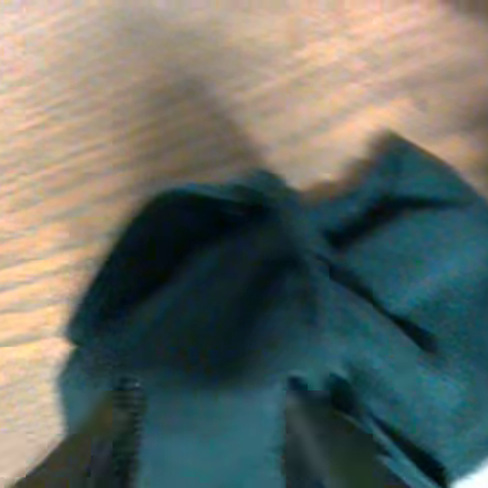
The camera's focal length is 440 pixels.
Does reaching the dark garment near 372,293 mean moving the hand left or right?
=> right
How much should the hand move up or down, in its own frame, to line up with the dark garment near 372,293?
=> 3.1 centimetres down
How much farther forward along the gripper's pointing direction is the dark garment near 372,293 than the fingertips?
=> roughly 9.2 centimetres
